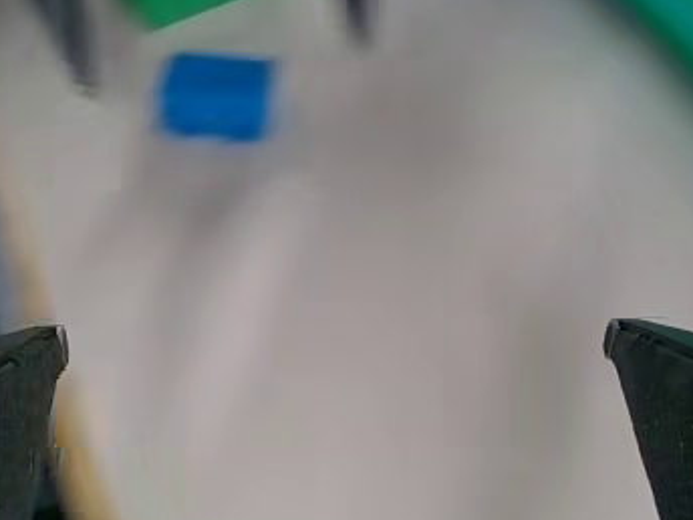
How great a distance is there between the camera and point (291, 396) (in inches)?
7.37

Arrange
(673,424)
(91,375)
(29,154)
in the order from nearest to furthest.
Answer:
(673,424) < (91,375) < (29,154)

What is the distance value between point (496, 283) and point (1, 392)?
14.9 centimetres

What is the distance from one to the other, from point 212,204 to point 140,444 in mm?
72

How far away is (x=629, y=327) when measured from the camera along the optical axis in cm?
10.0

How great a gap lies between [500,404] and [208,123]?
0.365 feet

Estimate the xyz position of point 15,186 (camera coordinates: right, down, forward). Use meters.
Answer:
(-0.092, -0.021, 0.218)

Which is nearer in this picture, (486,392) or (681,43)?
(486,392)

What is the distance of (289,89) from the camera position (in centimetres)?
24.8

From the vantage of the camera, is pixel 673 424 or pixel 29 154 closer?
pixel 673 424

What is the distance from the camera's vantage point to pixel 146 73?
0.818ft

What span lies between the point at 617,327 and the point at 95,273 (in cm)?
14.3

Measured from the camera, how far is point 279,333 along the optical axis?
0.198 meters

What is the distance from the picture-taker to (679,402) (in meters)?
0.087

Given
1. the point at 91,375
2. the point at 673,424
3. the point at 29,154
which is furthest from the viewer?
the point at 29,154

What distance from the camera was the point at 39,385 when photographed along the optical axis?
0.295ft

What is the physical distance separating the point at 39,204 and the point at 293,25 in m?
0.105

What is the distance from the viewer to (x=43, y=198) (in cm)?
21.7

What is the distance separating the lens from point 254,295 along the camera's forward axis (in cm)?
20.4

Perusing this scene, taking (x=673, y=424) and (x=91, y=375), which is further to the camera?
(x=91, y=375)

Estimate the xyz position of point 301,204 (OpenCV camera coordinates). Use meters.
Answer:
(-0.013, -0.015, 0.222)

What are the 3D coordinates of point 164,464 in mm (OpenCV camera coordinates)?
(-41, 46, 175)

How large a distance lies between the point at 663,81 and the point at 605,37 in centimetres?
2.5
